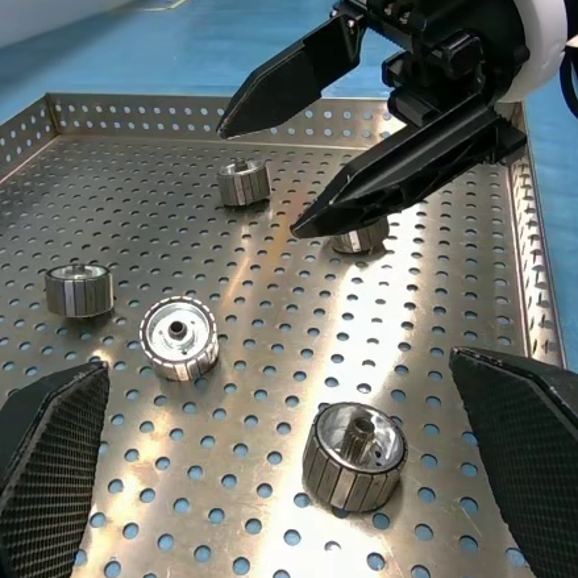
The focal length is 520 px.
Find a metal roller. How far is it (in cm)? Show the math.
Position in the image: (356, 448)
Edge pixels: (337, 507), (371, 407)
Span in the image = √((371 - 337)² + (507 - 407)²) = 106 px
Actual span ≈ 3.9 cm
Distance = focal length · actual span / span in the image = 520 · 3.9 / 106 = 19.1 cm
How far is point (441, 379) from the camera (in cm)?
23.5
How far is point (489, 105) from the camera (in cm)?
17.8
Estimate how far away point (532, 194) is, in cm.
28.7
